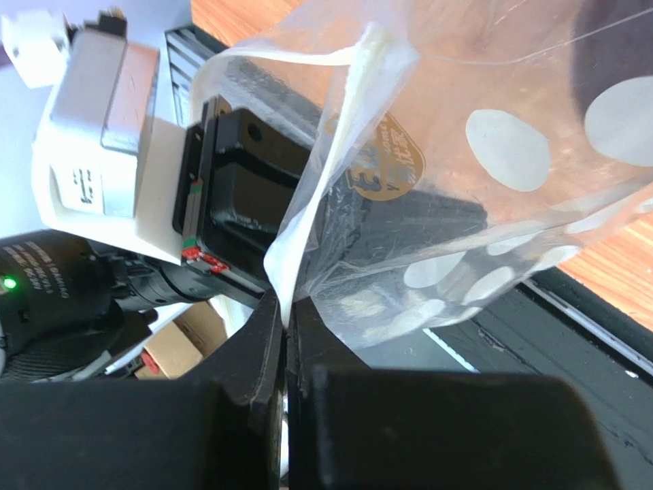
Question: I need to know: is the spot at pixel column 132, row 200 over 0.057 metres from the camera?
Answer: Yes

